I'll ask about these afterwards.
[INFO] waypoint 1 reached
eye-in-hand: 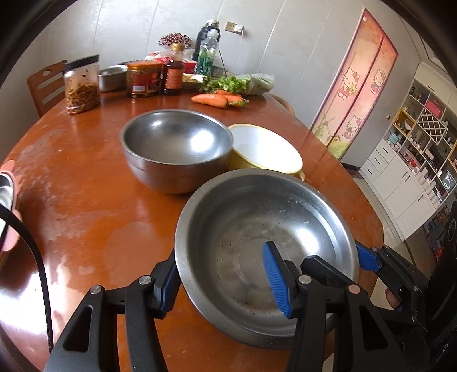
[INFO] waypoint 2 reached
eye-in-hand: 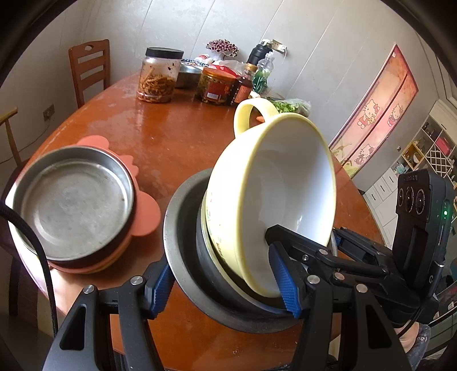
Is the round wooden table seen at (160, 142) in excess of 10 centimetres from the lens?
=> Yes.
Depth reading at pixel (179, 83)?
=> It's about 45 centimetres away.
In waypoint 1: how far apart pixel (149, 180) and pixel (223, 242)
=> Just about 9 centimetres.
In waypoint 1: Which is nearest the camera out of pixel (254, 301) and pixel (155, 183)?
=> I'd say pixel (254, 301).
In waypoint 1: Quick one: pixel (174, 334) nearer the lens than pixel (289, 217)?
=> Yes.
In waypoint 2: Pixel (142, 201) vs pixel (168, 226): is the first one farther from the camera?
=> Yes.
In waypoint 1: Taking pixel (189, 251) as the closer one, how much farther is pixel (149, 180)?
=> About 5 centimetres further away.
